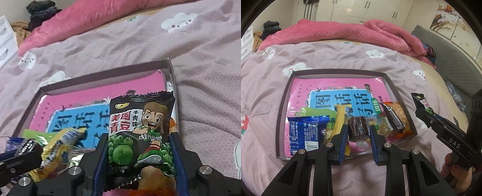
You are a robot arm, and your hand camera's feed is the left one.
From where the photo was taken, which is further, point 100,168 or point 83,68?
point 83,68

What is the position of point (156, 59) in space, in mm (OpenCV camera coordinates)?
(70, -75, 323)

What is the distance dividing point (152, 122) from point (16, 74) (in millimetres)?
648

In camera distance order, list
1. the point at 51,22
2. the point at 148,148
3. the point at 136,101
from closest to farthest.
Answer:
the point at 148,148
the point at 136,101
the point at 51,22

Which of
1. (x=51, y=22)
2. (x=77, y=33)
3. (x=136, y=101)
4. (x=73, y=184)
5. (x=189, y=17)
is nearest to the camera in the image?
(x=73, y=184)

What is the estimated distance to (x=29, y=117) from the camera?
34.1 centimetres

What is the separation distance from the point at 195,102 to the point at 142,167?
16.2cm

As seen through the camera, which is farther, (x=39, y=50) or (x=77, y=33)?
(x=77, y=33)

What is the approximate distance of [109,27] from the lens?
51.4 centimetres

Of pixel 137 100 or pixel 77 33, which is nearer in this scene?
pixel 137 100

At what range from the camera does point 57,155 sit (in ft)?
0.73

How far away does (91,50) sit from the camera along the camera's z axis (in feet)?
1.54

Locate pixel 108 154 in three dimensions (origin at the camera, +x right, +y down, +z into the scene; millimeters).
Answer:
(-8, 35, 104)

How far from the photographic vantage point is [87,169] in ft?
0.28

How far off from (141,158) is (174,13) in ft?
1.42

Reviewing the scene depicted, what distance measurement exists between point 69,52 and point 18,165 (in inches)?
16.57

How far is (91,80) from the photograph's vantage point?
343 mm

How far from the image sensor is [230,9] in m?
0.34

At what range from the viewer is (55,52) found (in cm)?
53.3

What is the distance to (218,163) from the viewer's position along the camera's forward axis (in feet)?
0.52

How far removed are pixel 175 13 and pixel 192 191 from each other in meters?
0.46

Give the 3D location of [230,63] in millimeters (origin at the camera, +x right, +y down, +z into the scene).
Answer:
(172, -55, 228)

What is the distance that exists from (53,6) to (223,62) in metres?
2.43
